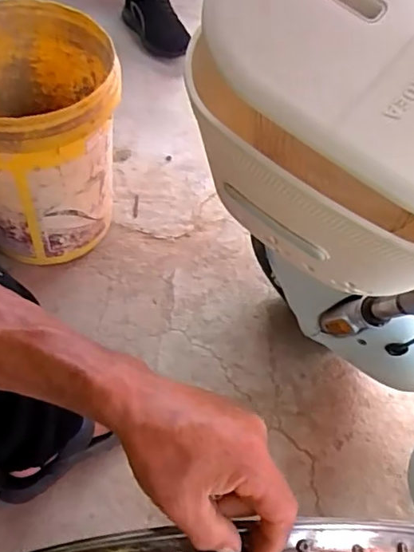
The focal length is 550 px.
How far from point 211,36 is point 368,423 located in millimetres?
761

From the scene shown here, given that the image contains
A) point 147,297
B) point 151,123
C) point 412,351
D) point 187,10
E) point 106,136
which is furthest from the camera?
point 187,10

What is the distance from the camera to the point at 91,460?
87.2 cm

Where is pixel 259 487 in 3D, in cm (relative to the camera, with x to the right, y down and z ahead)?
(3.1, 12.5, 31.8)

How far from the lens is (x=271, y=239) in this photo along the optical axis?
49.9 cm

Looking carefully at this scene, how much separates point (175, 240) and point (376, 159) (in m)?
0.819

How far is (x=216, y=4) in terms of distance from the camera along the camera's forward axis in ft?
1.267

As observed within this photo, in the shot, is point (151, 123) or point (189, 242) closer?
point (189, 242)

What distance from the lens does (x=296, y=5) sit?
0.394 meters

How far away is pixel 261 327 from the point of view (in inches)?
41.18

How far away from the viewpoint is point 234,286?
3.620ft

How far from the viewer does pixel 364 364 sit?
841mm

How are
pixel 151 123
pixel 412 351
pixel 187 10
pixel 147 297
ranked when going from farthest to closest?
pixel 187 10 > pixel 151 123 > pixel 147 297 > pixel 412 351

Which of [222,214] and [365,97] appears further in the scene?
[222,214]

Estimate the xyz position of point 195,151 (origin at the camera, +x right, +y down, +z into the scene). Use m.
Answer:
(-0.029, -0.283, 1.292)

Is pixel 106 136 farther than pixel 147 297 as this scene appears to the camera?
No

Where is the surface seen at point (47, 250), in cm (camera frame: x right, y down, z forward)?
(-30.3, -4.8, 103.6)

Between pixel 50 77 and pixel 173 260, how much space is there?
415 mm

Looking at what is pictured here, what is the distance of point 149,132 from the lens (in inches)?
52.14

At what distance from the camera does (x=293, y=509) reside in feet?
1.074

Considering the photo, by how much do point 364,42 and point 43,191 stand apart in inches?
25.39

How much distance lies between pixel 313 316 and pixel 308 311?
0.010 metres

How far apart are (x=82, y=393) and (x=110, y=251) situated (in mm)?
802
